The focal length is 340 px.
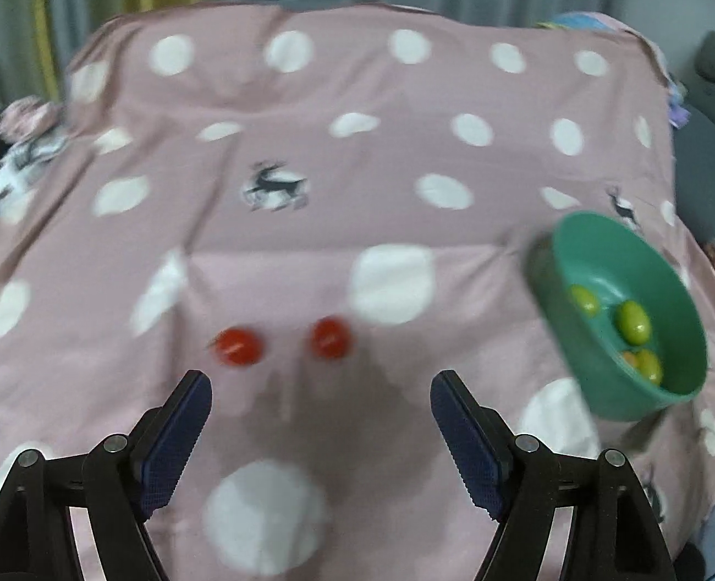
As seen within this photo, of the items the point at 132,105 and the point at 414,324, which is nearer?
the point at 414,324

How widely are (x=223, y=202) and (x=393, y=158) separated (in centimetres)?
22.5

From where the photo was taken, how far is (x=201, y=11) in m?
0.354

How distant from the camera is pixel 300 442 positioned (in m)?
0.191

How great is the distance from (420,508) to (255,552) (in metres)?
0.099

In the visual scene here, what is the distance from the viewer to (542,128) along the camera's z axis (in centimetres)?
49.6

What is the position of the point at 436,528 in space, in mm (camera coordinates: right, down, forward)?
(51, 141, 163)

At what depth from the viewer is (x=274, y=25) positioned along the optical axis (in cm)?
39.1

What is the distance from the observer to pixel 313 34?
1.364 feet

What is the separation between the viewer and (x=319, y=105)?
1.546 ft

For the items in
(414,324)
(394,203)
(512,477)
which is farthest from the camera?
(394,203)

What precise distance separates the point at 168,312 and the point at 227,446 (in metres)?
0.098

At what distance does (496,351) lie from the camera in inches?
9.18

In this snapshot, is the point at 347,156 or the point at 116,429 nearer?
the point at 116,429

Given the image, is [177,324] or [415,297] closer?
[177,324]

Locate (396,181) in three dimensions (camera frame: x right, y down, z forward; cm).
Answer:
(4.7, -12.7, 38.5)

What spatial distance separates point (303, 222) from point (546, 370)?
24.6cm

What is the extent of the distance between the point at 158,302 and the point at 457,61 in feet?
1.910

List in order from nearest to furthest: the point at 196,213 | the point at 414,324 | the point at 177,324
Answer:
1. the point at 177,324
2. the point at 414,324
3. the point at 196,213

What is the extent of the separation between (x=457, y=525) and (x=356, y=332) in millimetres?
155

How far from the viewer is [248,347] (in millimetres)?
210

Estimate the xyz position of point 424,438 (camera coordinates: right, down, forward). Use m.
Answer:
(0.044, 0.095, 0.201)

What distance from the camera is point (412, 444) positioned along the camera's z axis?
0.198m
